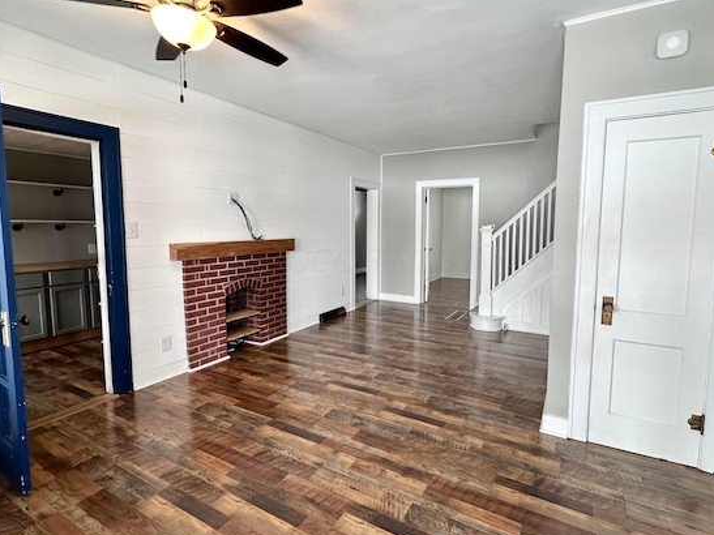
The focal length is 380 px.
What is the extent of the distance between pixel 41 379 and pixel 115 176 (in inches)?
79.3

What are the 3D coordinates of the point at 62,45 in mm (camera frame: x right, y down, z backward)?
(-2024, -1536, -2678)

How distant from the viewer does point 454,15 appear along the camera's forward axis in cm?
215

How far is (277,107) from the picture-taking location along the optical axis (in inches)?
157

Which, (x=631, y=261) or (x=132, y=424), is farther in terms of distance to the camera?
(x=132, y=424)

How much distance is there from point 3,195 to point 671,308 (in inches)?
139

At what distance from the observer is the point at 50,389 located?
3298 mm

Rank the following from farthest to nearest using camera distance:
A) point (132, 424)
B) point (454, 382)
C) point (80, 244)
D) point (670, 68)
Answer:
point (80, 244)
point (454, 382)
point (132, 424)
point (670, 68)

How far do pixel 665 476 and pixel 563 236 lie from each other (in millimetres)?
1437

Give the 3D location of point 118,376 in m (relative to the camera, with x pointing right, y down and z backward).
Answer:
(-1.89, 0.86, -3.13)

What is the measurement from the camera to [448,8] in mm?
2082

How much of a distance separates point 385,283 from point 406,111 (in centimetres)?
346

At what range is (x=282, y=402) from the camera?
2.99 m

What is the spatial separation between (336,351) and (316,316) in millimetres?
1234

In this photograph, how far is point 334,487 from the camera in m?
2.03

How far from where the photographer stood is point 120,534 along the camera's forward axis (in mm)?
1776

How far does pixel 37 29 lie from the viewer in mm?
2499

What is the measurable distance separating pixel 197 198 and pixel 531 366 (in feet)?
11.8

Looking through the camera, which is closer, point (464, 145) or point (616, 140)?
point (616, 140)

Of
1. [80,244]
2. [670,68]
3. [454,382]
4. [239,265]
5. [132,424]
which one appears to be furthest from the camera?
[80,244]

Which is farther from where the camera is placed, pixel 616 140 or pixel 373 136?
pixel 373 136

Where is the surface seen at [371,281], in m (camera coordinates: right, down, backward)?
(0.28, 0.24, -6.92)

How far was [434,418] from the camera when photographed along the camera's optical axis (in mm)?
2710
